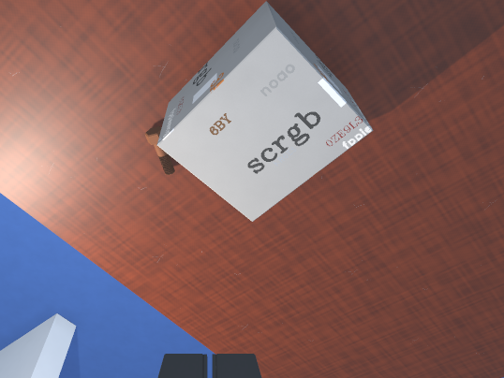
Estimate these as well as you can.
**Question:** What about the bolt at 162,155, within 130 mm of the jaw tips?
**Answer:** No.

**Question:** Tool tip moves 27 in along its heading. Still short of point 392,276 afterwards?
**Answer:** No.

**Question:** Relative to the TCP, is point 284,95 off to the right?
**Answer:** Yes.

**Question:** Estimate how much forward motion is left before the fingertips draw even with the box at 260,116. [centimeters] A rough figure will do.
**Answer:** About 21 cm, forward only.

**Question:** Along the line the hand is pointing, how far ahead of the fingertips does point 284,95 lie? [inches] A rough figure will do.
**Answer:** Point 284,95: 8 in.

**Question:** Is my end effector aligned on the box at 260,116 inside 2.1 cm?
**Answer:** No.

